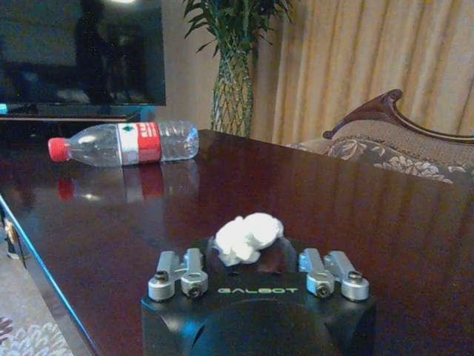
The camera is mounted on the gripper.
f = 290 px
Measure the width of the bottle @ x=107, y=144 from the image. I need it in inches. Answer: Approx. 2.3 inches.
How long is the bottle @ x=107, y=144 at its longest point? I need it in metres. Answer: Approx. 0.203 metres.
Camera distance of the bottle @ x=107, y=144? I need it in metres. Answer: Approx. 0.407 metres.
